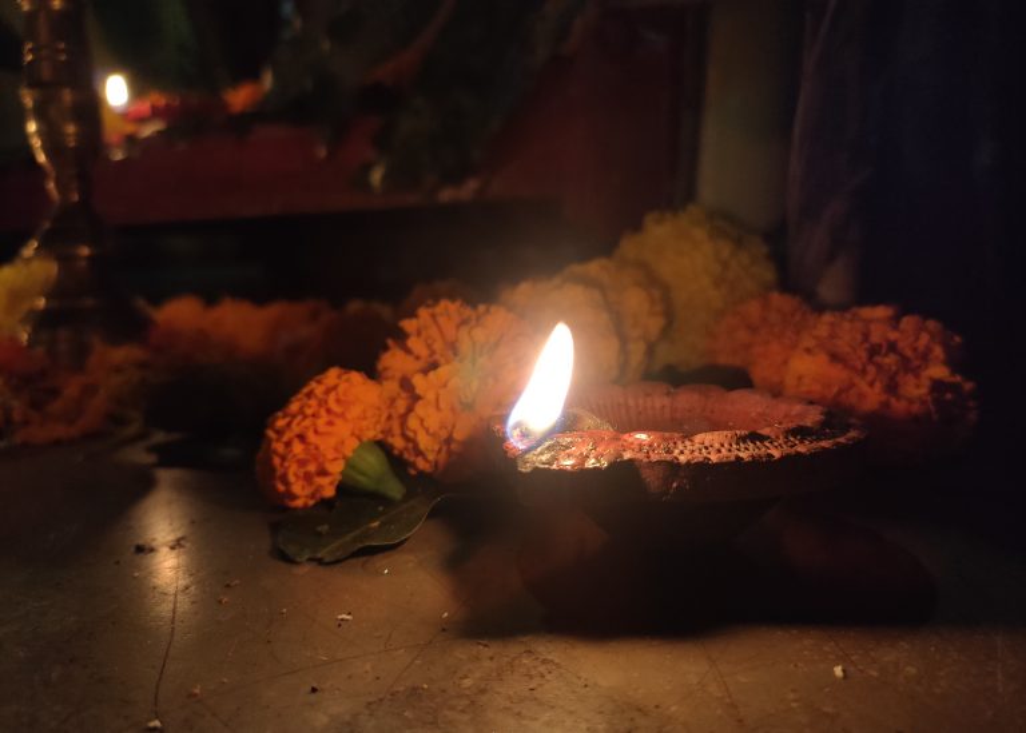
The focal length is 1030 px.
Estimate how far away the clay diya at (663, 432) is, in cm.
24.1
